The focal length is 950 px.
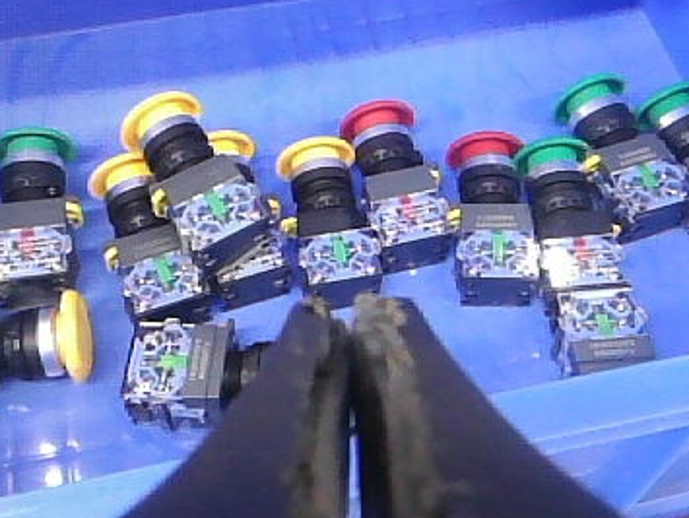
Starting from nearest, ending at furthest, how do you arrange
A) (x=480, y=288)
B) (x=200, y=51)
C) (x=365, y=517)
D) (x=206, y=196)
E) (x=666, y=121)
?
(x=365, y=517) → (x=206, y=196) → (x=480, y=288) → (x=666, y=121) → (x=200, y=51)

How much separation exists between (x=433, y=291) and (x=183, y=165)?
127 millimetres

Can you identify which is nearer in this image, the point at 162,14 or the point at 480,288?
the point at 480,288

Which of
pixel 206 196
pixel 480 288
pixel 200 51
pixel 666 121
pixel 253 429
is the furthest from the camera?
pixel 200 51

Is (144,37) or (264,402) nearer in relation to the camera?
(264,402)

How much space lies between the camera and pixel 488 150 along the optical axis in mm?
443

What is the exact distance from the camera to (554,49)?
512 mm

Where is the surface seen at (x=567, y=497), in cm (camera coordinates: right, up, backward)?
(1.6, -1.7, -7.1)

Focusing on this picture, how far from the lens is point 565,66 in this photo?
19.90 inches

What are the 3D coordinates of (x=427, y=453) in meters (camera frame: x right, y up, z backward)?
(0.007, -0.015, -0.078)

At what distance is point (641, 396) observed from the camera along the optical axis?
0.818 feet

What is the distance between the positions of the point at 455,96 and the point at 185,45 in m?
0.148

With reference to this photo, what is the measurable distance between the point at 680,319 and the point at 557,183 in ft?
0.263

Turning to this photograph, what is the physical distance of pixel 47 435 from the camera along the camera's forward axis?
398 millimetres

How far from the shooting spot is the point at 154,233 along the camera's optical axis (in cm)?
41.4

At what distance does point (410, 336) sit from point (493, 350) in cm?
32.7

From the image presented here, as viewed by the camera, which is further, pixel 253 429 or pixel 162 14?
pixel 162 14

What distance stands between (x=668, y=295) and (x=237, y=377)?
19.8 cm

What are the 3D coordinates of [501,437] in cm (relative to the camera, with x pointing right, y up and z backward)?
(1.3, -1.5, -8.1)

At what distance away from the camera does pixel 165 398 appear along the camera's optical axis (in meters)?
0.382

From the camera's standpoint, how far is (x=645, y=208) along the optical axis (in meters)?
0.430

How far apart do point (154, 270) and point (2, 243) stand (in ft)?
0.217

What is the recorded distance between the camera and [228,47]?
19.93 inches
